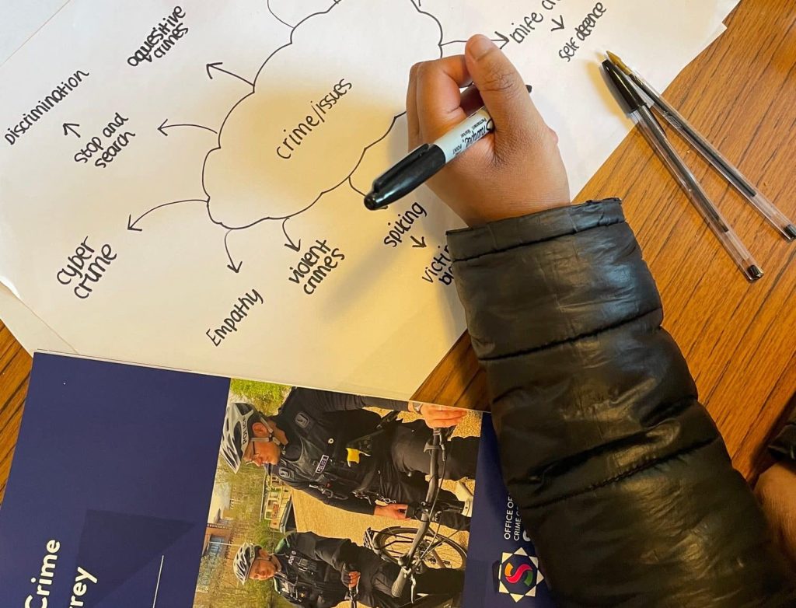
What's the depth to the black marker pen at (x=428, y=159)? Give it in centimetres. ~42.8 cm.
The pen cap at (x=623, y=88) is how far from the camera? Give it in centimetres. ~52.5 cm.
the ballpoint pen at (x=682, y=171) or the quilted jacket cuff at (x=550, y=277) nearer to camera The quilted jacket cuff.
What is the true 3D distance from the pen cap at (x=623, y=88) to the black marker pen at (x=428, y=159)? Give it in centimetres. ~17.1 cm.
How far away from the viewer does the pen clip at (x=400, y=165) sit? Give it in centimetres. ~41.8 cm.
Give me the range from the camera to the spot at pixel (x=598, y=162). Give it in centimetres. ~52.6 cm.
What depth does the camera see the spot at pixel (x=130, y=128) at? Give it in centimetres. ~50.5 cm.
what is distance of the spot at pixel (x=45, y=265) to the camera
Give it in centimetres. ~49.4 cm.
